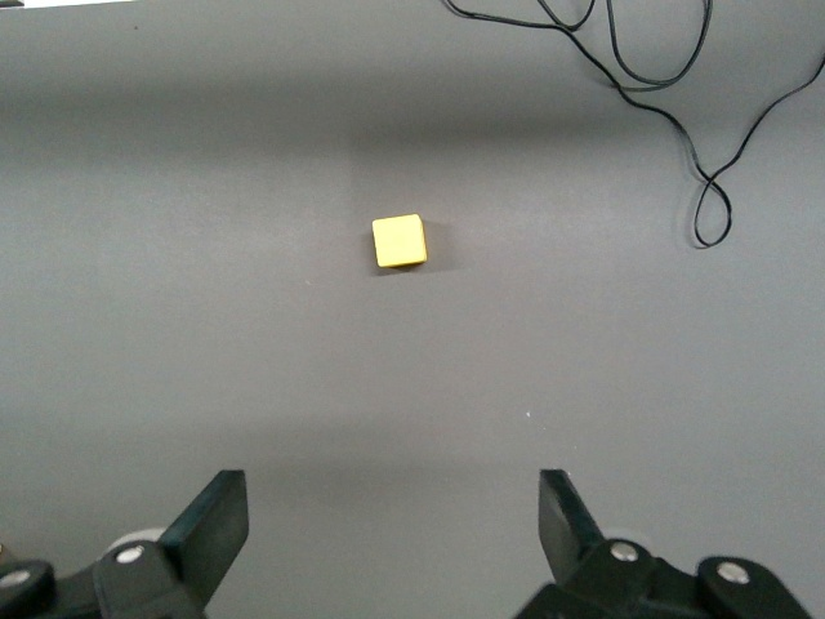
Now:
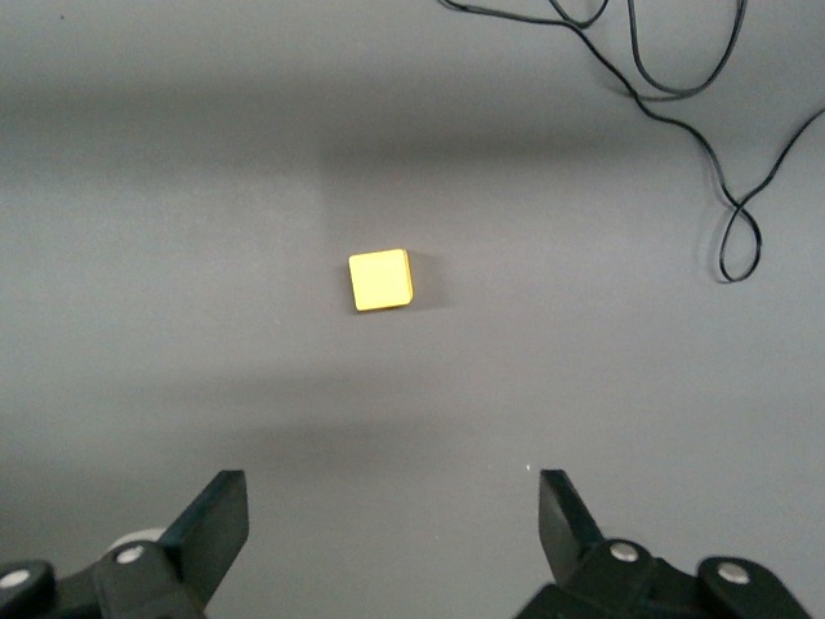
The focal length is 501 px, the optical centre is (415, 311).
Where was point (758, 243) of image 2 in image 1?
[729, 212]
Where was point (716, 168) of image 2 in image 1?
[690, 148]
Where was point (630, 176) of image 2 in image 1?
[615, 155]
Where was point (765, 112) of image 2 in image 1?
[730, 100]
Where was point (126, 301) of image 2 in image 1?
[178, 265]
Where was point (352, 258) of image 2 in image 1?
[375, 222]
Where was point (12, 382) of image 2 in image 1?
[76, 337]
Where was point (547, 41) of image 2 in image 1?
[542, 42]
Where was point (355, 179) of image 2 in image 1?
[377, 159]
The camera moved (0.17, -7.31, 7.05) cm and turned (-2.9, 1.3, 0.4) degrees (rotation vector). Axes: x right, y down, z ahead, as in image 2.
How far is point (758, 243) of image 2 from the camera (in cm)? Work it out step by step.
Match in image 1: (729, 212)
Lens distortion: small
With the camera's turn undone = (729, 212) rotated by (2.9, -1.3, -0.4) degrees = (716, 185)
Parallax in y = 185 - 243 = -58 px
Pixels from centre = 185 - 311 = -126 px
Depth = (focal length * move down - pixels from centre * move ahead) / parallax = (501 * (-7.31) - (-126) * 7.05) / (-58) = (-3662.31 - (-888.3)) / (-58) = -2774.01 / (-58) = 47.8 cm
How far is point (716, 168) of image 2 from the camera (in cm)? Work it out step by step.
Match in image 1: (690, 148)
Lens distortion: small
With the camera's turn undone = (690, 148) rotated by (2.9, -1.3, -0.4) degrees = (679, 120)
Parallax in y = 120 - 168 = -48 px
Pixels from centre = 120 - 311 = -191 px
Depth = (focal length * move down - pixels from centre * move ahead) / parallax = (501 * (-7.31) - (-191) * 7.05) / (-48) = (-3662.31 - (-1346.55)) / (-48) = -2315.76 / (-48) = 48.2 cm
